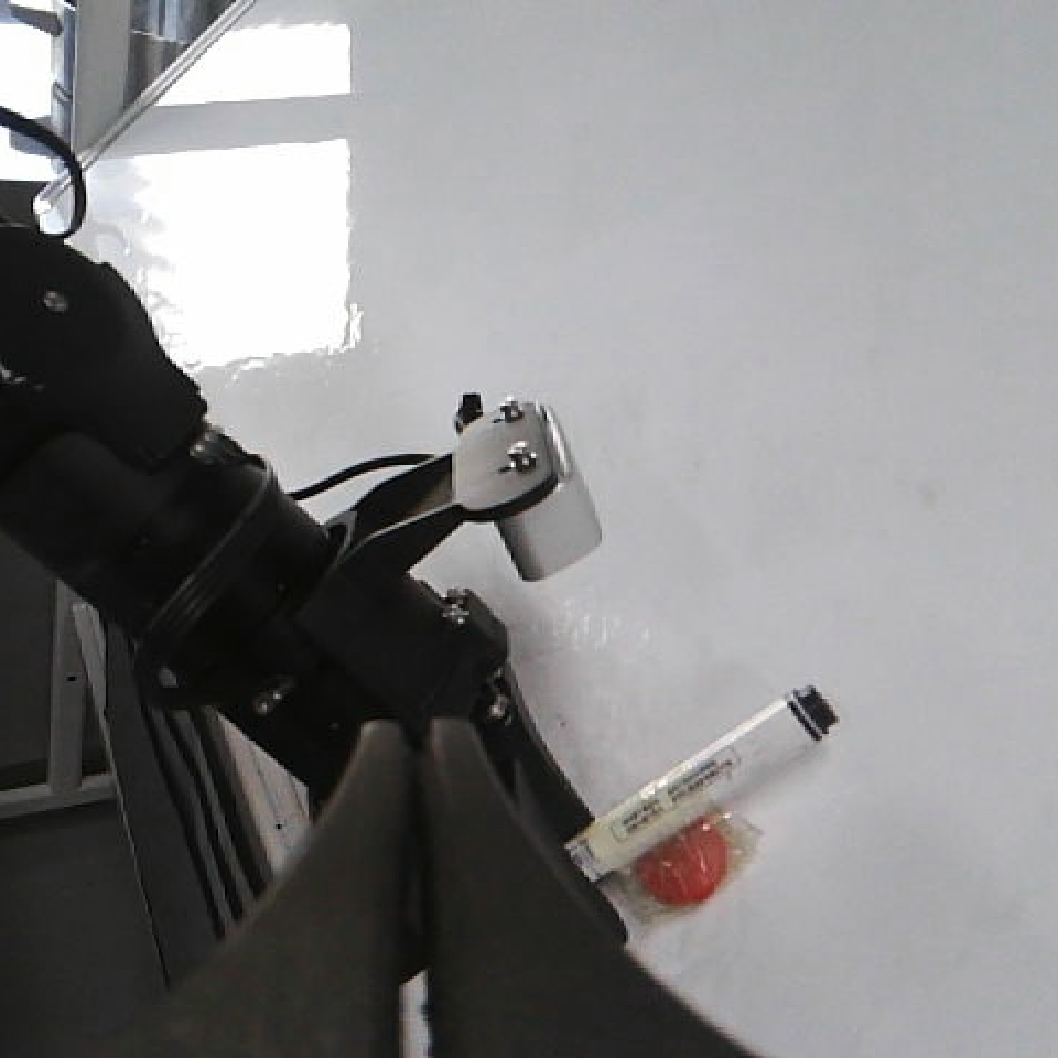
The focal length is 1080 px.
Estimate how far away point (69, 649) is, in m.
1.17
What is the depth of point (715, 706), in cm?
33.5
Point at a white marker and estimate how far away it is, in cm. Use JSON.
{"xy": [792, 726], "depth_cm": 31.8}
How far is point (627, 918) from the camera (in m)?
0.32
